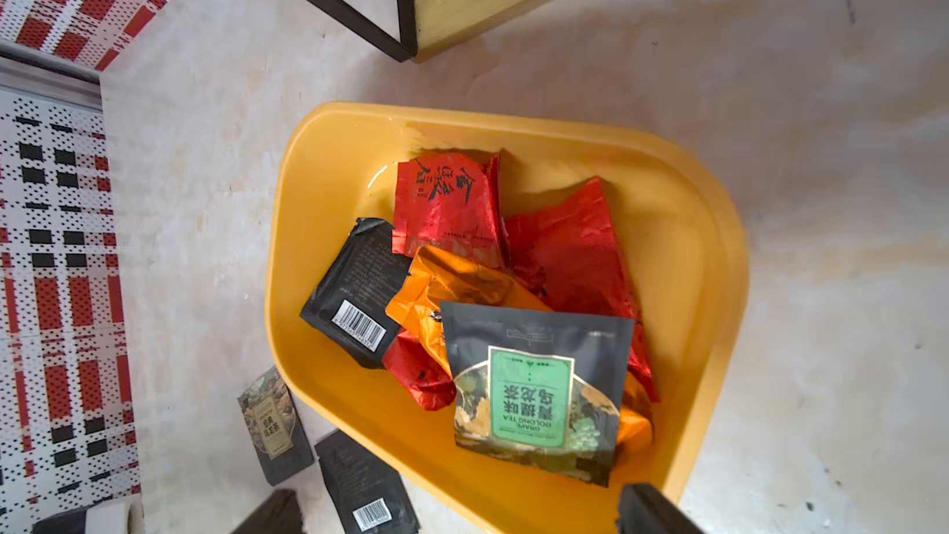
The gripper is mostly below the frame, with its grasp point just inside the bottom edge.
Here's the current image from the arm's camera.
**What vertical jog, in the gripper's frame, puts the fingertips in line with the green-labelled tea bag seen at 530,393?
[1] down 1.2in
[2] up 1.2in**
[1]

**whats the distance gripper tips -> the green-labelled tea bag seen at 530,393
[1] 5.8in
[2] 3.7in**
[2]

